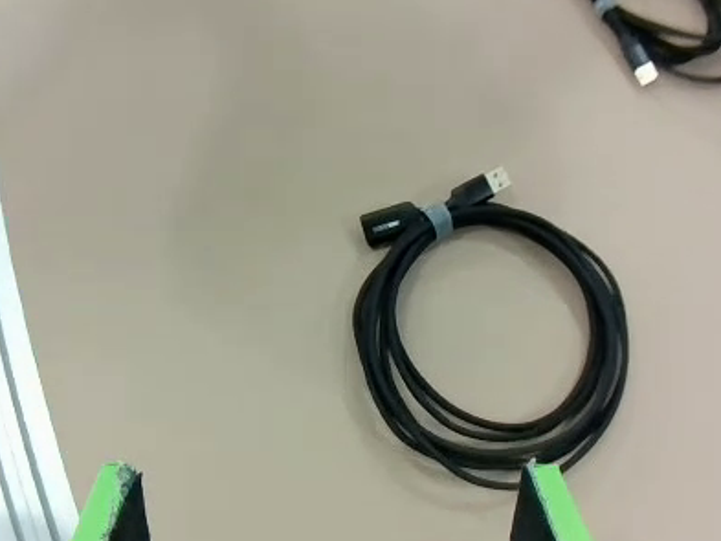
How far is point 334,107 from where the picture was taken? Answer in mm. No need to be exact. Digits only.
403
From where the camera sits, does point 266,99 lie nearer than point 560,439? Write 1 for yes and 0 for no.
0
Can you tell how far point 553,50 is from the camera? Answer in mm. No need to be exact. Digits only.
429
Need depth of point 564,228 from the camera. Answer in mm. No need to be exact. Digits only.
384
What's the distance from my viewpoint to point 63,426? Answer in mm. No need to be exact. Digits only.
330
